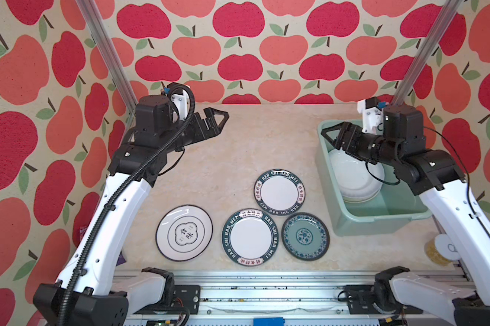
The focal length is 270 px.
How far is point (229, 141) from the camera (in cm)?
110.9
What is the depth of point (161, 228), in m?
0.875
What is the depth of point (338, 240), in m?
0.855
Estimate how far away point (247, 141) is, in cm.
111.4
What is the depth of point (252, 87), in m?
1.202
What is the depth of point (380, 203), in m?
0.941
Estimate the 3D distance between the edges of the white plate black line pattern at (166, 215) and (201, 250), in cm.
16.5
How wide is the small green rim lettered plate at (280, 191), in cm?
18.0
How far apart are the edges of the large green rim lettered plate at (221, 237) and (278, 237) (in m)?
0.179
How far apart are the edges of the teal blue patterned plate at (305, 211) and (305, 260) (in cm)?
15.1
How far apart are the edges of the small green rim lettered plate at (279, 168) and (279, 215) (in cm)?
17.3
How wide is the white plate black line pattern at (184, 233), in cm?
18.7
